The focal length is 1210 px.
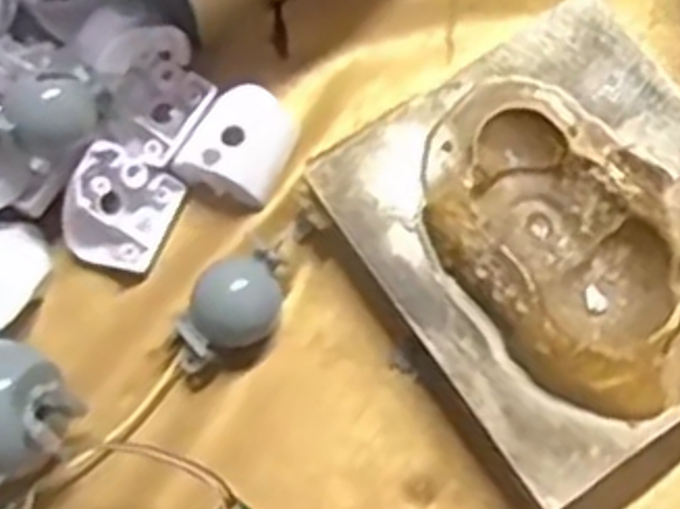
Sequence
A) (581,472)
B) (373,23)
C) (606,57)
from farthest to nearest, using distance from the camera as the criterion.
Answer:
(373,23)
(606,57)
(581,472)

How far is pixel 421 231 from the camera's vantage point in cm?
33.3

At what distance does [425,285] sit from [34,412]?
10.7cm

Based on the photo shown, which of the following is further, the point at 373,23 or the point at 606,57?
the point at 373,23

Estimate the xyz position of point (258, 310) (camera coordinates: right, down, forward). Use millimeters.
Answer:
(-22, 15, 336)

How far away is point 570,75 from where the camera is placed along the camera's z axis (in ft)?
1.122

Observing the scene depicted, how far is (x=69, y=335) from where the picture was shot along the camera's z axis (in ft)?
1.169

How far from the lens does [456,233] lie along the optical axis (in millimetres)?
324

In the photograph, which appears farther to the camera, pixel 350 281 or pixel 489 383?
pixel 350 281

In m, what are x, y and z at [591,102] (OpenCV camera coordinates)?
(0.072, -0.043, 0.340)

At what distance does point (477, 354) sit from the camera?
0.321 meters

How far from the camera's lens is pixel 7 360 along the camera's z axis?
0.326 m

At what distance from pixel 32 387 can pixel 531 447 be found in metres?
0.131

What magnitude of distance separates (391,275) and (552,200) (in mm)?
51

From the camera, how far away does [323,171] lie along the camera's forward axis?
0.340 m

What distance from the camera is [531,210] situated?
337 millimetres

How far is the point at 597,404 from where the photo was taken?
311mm

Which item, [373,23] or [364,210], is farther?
[373,23]

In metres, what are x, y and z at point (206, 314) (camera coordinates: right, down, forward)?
(-0.036, 0.016, 0.338)

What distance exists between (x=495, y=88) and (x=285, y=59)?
2.77 inches

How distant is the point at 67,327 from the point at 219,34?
0.325 feet

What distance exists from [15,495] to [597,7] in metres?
0.211

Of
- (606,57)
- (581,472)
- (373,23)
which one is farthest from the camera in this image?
(373,23)
